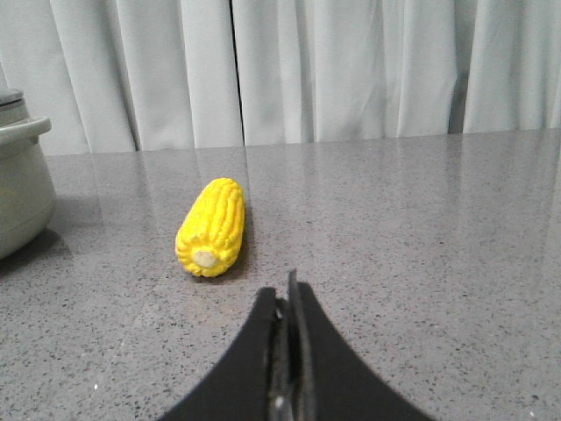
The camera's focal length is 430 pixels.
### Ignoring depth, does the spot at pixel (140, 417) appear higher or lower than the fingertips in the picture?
In the picture, the spot at pixel (140, 417) appears lower than the fingertips.

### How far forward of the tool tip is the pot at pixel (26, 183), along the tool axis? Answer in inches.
10.6 inches forward.

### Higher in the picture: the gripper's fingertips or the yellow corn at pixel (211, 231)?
In the picture, the yellow corn at pixel (211, 231) appears higher than the gripper's fingertips.

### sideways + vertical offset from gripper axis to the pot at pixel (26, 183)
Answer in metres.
The alignment correction needed for the pot at pixel (26, 183) in the tool frame is 0.229 metres left and 0.052 metres down.

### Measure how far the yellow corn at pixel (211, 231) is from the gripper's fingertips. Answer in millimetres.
The yellow corn at pixel (211, 231) is 221 millimetres away.

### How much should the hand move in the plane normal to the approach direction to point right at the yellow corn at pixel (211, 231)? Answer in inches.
To center the yellow corn at pixel (211, 231) on the tool axis, the gripper moves 2.2 inches left and 2.7 inches down.

